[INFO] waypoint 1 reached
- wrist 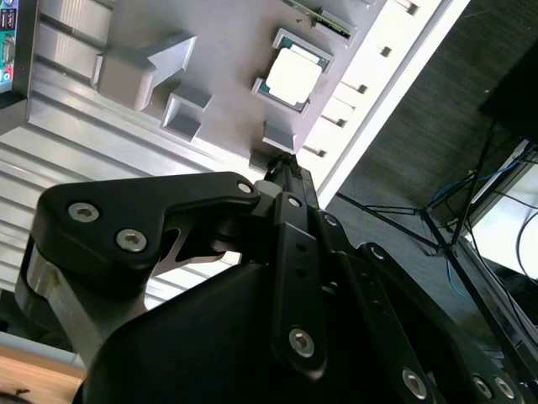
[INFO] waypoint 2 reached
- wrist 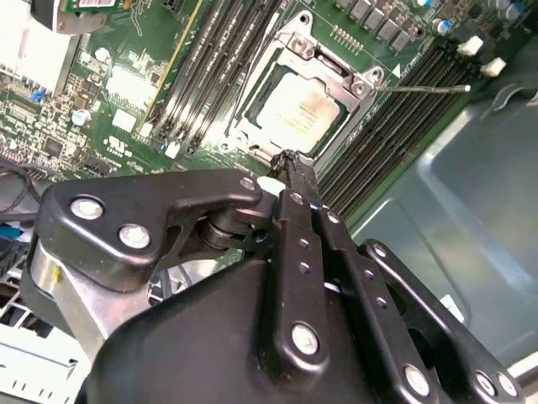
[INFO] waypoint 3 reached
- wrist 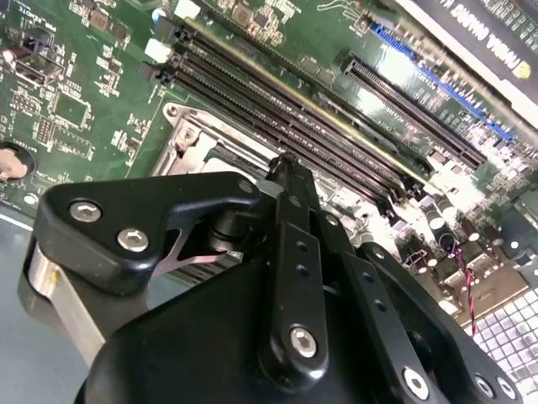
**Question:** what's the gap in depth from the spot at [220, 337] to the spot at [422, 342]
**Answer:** 29mm

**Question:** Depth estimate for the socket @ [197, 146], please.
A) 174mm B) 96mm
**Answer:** A) 174mm

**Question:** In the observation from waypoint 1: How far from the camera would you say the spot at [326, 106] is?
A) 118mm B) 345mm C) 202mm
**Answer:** B) 345mm

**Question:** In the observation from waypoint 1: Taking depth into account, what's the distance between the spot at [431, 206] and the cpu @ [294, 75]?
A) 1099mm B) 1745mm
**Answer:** A) 1099mm

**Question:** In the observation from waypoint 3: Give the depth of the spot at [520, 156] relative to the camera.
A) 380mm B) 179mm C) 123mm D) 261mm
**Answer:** B) 179mm

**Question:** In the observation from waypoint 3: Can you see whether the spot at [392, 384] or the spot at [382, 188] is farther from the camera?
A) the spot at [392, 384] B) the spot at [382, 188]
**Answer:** B) the spot at [382, 188]

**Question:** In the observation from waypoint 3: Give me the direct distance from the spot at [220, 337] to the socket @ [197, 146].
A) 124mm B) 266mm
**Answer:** A) 124mm

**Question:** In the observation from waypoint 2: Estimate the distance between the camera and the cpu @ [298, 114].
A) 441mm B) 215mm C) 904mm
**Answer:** B) 215mm

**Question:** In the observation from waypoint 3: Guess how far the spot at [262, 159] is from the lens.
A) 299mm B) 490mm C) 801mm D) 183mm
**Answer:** D) 183mm

